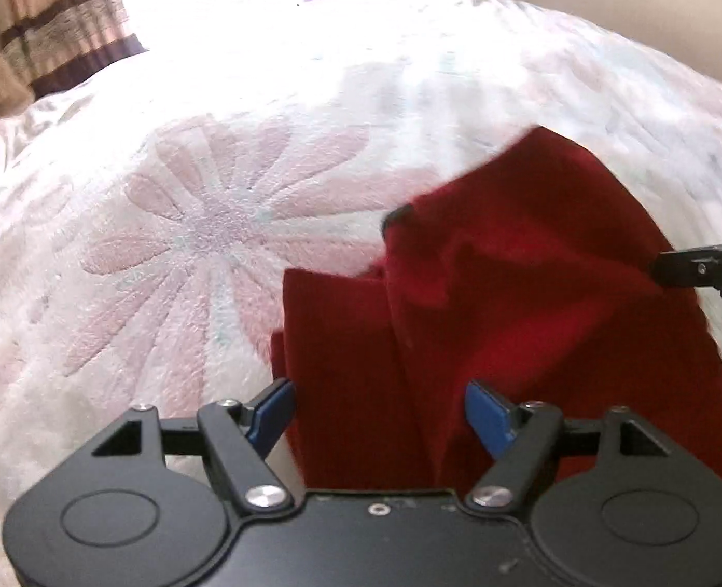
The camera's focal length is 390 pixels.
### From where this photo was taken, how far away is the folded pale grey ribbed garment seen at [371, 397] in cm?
Not found.

